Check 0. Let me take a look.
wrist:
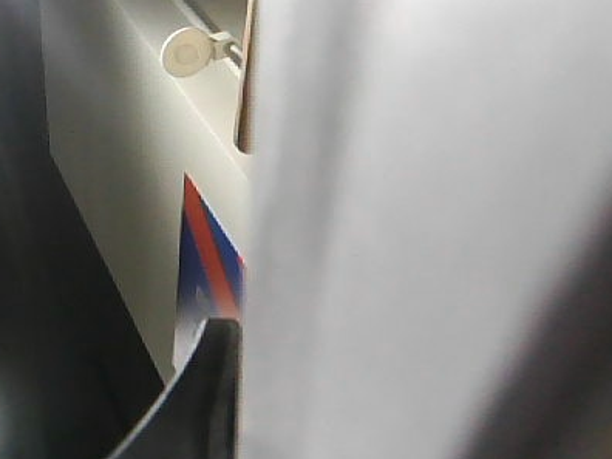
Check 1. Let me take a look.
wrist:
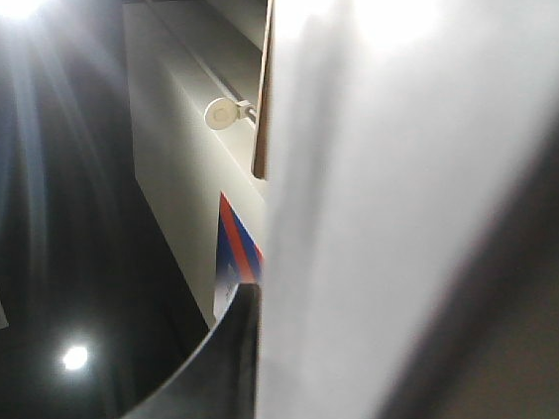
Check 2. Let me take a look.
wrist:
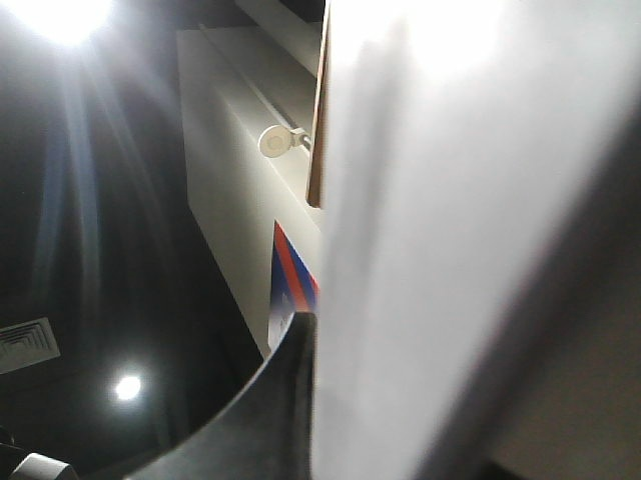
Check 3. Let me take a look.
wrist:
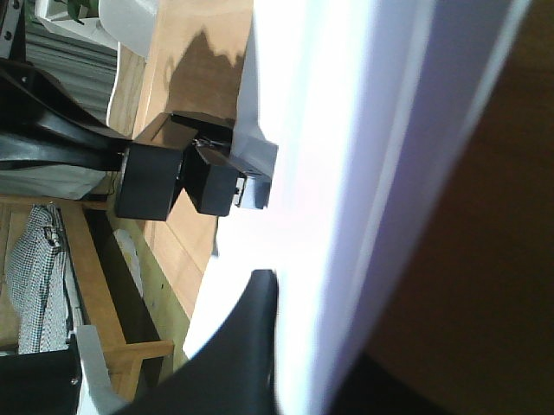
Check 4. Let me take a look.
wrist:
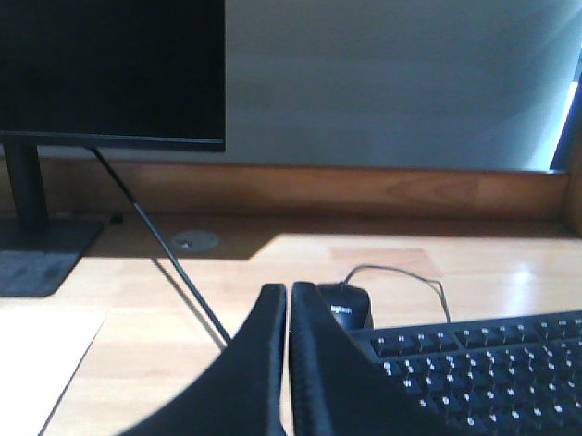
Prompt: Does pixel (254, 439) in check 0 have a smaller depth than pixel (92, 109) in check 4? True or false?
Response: True

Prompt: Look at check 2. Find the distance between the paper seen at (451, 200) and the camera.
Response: ~4.4 centimetres

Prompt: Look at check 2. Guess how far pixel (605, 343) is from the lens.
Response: ~8.9 centimetres

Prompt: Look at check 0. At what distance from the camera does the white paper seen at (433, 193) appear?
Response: ~4.6 centimetres

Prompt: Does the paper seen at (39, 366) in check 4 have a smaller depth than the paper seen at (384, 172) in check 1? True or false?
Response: False

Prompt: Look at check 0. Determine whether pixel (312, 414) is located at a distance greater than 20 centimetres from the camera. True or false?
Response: False

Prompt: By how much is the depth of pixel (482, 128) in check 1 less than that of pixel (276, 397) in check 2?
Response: 4.3 centimetres

